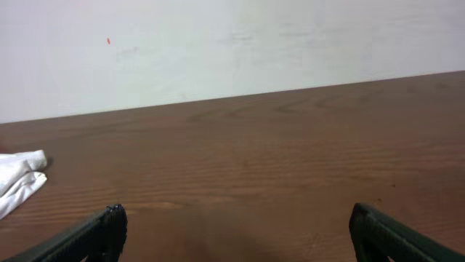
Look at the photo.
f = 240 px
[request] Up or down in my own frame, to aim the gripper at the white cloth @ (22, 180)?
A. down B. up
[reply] A
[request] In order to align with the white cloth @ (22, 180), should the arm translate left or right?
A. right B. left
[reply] B
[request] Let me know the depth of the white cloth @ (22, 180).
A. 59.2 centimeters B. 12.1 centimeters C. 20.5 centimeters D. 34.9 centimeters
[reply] D
